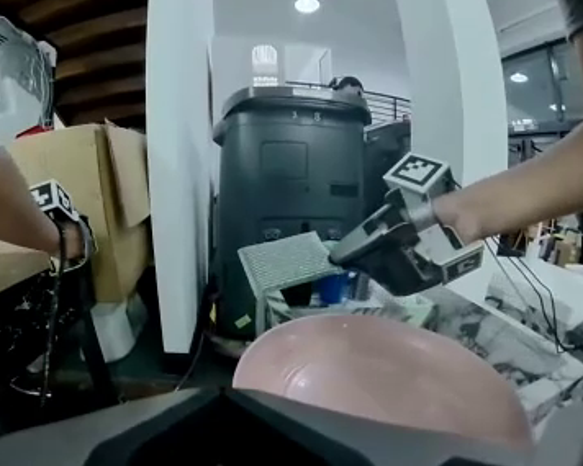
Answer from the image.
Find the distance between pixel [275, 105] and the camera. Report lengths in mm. 800 mm
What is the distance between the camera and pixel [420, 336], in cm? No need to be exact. 27 cm
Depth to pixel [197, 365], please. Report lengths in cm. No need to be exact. 82 cm
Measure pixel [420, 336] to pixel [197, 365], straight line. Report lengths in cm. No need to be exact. 85 cm
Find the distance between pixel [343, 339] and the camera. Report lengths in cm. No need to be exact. 28 cm
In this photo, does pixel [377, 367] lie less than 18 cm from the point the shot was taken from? no
